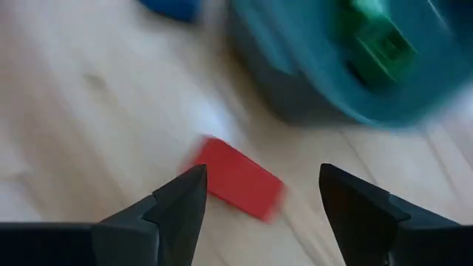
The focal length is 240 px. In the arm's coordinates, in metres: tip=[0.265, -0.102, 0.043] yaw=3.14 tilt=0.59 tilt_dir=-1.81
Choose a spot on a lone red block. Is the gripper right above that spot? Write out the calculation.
Lone red block: at (236, 179)
Where the gripper would land: (248, 176)
Error right in the picture ≈ -0.006 m
Error up in the picture ≈ -0.002 m
Picture right, in the arm's axes = (cos(yaw), sin(yaw)) = (cos(3.14), sin(3.14)) = (-1.000, 0.002)
Picture up, in the arm's axes = (-sin(yaw), cos(yaw)) = (-0.002, -1.000)
Move = error right * picture right + error up * picture up = -0.006 * (-1.000, 0.002) + (-0.002) * (-0.002, -1.000) = (0.006, 0.002) m
Target = tip + move = (0.265, -0.102) + (0.006, 0.002) = (0.271, -0.100) m
Distance to move = sqrt(0.006^2 + 0.002^2) = 0.006 m
Lined up (within 0.02 m)? 0.006 < 0.02, so yes
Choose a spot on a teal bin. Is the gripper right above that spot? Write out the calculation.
Teal bin: at (347, 66)
Where the gripper would land: (248, 176)
Error right in the picture ≈ 0.076 m
Error up in the picture ≈ 0.080 m
Picture right, in the arm's axes = (cos(yaw), sin(yaw)) = (cos(3.14), sin(3.14)) = (-1.000, 0.002)
Picture up, in the arm's axes = (-sin(yaw), cos(yaw)) = (-0.002, -1.000)
Move = error right * picture right + error up * picture up = 0.076 * (-1.000, 0.002) + 0.080 * (-0.002, -1.000) = (-0.076, -0.080) m
Target = tip + move = (0.265, -0.102) + (-0.076, -0.080) = (0.189, -0.182) m
Distance to move = sqrt((-0.076)^2 + (-0.080)^2) = 0.110 m
Lined up (within 0.02 m)? 0.110 >= 0.02, so no
